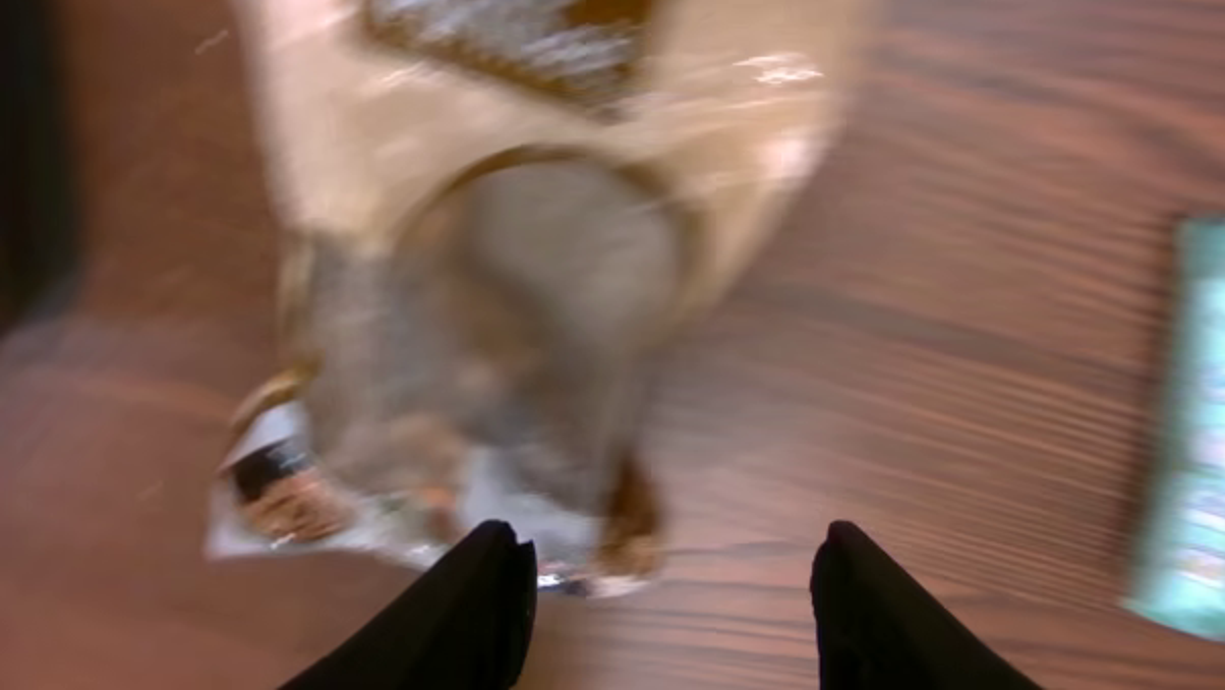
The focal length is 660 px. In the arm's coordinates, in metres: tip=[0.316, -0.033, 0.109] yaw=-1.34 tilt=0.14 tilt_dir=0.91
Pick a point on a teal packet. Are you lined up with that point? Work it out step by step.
Teal packet: pixel (1217, 558)
Where the gripper would land: (684, 311)
Error right in the image ≈ 0.155 m
Error up in the image ≈ -0.060 m
Image right, in the arm's axes = (cos(yaw), sin(yaw)) = (cos(-1.34), sin(-1.34)) = (0.229, -0.973)
Image up, in the arm's axes = (-sin(yaw), cos(yaw)) = (0.973, 0.229)
Move = error right × image right + error up × image up = 0.155 × (0.229, -0.973) + (-0.060) × (0.973, 0.229) = (-0.023, -0.165) m
Target = tip + move = (0.316, -0.033) + (-0.023, -0.165) = (0.293, -0.198) m
Distance to move = √((-0.023)² + (-0.165)²) = 0.167 m
Lined up (within 0.02 m)? 0.167 ≥ 0.02, so no
